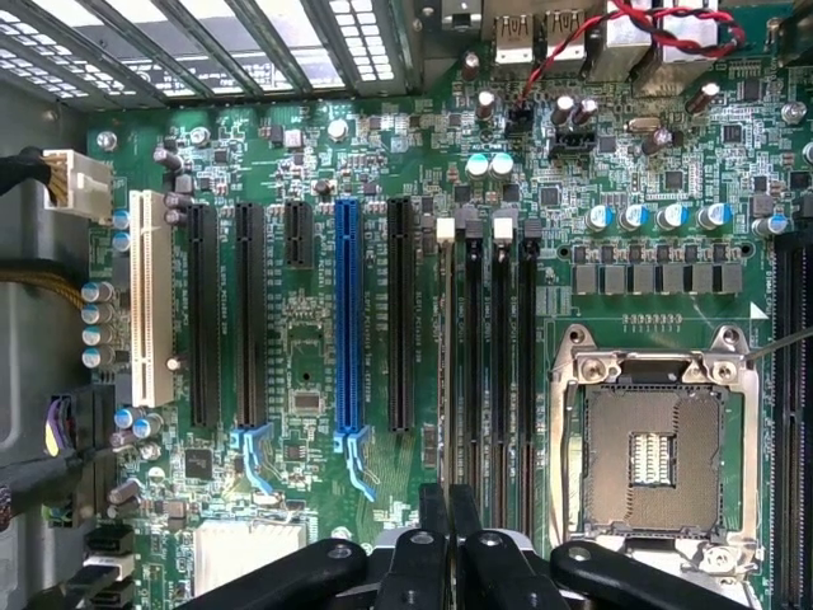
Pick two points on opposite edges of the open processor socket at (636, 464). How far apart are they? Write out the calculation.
Real span ~ 7.7 cm
Endpoints: (551, 464), (758, 466)
Span in the image = sqrt((758 - 551)**2 + (466 - 464)**2) = 207 px
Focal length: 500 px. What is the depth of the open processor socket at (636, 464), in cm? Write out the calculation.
Depth = focal length * real span / span in the image = 500 * 7.7 / 207 = 18.6 cm
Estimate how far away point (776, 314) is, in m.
0.184
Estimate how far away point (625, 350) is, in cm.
19.0
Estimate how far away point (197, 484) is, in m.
0.211
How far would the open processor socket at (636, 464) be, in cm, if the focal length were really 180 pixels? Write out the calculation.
Depth = focal length * real span / span in the image = 180 * 7.7 / 207 = 6.7 cm
